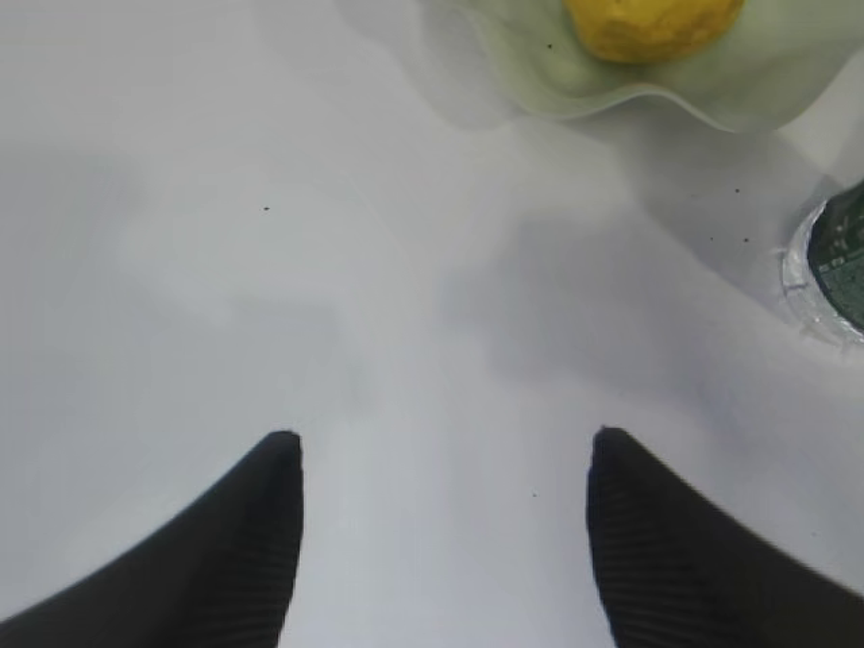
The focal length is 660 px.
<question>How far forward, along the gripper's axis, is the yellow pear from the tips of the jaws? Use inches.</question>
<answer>6.7 inches</answer>
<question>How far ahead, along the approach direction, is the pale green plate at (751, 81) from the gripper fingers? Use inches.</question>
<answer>6.9 inches</answer>
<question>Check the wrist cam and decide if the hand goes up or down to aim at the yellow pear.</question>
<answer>up</answer>
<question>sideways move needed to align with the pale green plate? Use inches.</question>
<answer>4.8 inches to the right</answer>
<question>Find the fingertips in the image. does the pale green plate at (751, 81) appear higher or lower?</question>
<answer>higher</answer>
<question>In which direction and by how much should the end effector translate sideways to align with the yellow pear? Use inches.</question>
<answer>2.6 inches to the right</answer>
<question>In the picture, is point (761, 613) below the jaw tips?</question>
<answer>yes</answer>
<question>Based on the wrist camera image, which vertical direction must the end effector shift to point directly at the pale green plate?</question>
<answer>up</answer>
